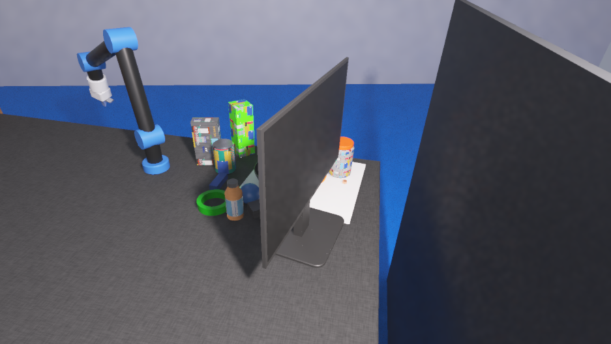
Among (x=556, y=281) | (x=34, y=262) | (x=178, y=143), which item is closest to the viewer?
(x=556, y=281)

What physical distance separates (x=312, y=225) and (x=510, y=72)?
2.049 feet

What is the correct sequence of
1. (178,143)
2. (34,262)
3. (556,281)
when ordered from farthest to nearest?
(178,143), (34,262), (556,281)

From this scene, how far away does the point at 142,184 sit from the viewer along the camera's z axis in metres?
1.154

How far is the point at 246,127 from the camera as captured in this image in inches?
50.37

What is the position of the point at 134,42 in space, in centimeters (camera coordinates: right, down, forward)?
(-52.1, -39.4, 104.5)

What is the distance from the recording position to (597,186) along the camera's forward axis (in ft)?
1.079

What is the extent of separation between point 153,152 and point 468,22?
1.030 meters

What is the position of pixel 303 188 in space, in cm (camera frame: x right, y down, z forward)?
(-0.4, 4.1, 83.1)

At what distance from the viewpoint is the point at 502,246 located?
1.666ft

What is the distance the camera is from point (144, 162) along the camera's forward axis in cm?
120.6

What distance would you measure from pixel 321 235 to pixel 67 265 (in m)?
0.648

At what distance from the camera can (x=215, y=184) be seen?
1.135 meters

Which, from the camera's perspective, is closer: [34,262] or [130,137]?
[34,262]

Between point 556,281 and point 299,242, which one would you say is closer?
point 556,281

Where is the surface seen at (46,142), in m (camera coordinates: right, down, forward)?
(-1.040, -0.119, 1.373)

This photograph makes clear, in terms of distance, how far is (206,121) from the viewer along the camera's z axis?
118.2cm

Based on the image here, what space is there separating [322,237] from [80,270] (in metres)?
0.616

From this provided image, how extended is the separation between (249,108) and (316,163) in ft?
1.581

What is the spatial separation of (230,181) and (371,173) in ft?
1.793

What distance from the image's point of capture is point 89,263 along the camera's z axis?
86.2 centimetres

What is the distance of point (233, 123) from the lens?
1.277 meters
